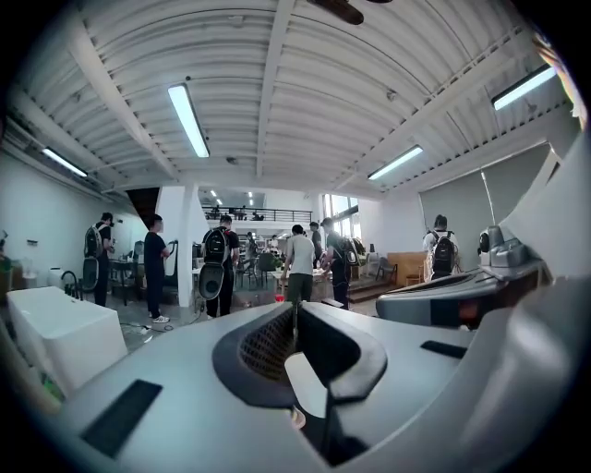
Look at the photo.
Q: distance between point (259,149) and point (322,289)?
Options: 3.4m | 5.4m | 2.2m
3.4m
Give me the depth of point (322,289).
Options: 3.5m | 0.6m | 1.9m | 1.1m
3.5m
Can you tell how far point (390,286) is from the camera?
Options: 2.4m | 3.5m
3.5m
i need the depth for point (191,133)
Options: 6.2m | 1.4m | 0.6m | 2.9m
1.4m
